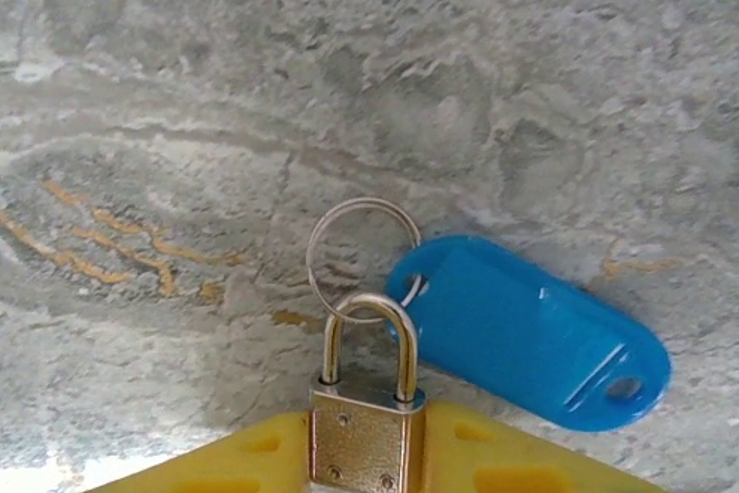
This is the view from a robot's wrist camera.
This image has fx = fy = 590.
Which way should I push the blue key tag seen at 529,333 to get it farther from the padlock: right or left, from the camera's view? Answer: Right
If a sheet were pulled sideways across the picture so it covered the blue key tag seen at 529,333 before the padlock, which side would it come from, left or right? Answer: Right
